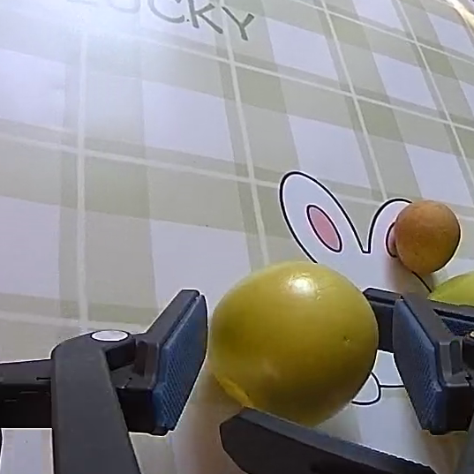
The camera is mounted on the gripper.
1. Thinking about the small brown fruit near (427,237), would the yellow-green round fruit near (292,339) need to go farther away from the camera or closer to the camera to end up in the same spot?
Farther
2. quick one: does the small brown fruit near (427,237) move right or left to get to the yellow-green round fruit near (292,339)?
Left
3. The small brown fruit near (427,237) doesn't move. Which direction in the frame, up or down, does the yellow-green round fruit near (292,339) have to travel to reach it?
Up
